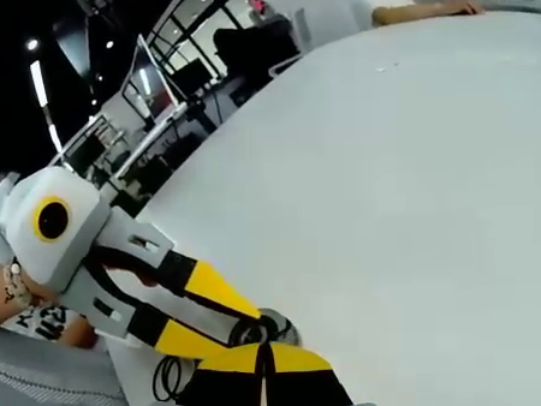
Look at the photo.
Question: Tell which is farther away: the spot at (457, 237) or the spot at (124, 138).
(A) the spot at (457, 237)
(B) the spot at (124, 138)
Answer: B

Question: distance from camera to the spot at (79, 214)?
(A) 12.1 cm
(B) 6.6 cm
(C) 3.6 cm
(D) 22.2 cm
Answer: A

Question: For the log: distance between the spot at (71, 299) and the spot at (345, 154)?
(A) 26.9 cm
(B) 13.6 cm
Answer: A

Question: Of the spot at (345, 154) and the spot at (344, 362), which lies nearer to the camera?
(A) the spot at (345, 154)
(B) the spot at (344, 362)
Answer: B

Question: Looking at this photo, what's the depth of the spot at (71, 299)?
(A) 27.5 cm
(B) 18.0 cm
(C) 11.8 cm
Answer: C

Question: camera to the spot at (212, 206) distance pls
(A) 18.3 cm
(B) 33.1 cm
(C) 60.1 cm
(D) 109.0 cm
Answer: B

Question: How much distance lies between the spot at (124, 138) and the spot at (212, 206), point to point?
(A) 440.6 cm
(B) 223.9 cm
Answer: A

